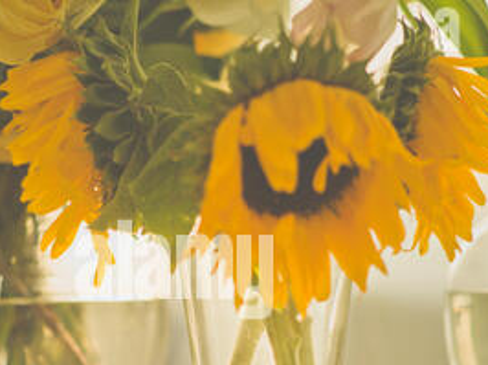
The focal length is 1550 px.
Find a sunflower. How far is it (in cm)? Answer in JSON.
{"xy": [309, 186], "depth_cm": 74.2}
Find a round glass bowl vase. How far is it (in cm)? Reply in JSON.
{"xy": [6, 347], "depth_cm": 91.6}
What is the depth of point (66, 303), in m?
0.92
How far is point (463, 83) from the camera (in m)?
0.79
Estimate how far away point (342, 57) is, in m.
0.74
